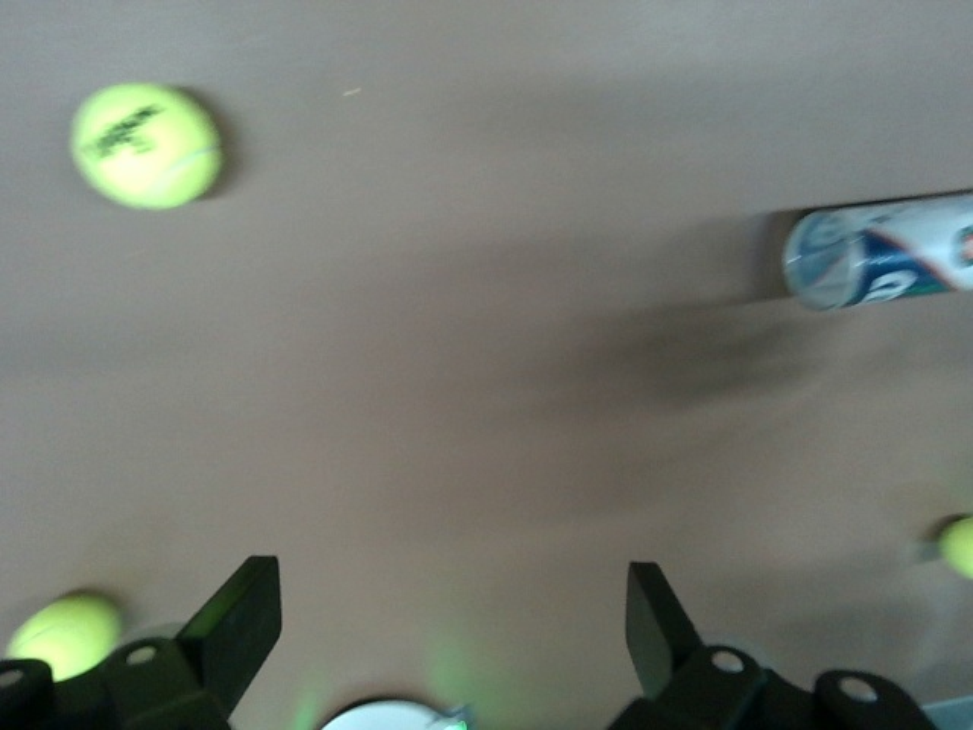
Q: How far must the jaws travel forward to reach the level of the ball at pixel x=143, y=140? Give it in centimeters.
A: 17 centimeters
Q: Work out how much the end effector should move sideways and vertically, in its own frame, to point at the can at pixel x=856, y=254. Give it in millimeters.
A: 275 millimeters to the right, 124 millimeters up
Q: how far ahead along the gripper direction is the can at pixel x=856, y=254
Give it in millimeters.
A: 272 millimeters
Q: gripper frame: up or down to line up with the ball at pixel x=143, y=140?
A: up
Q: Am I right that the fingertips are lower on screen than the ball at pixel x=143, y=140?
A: yes
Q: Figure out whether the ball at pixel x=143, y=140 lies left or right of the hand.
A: left
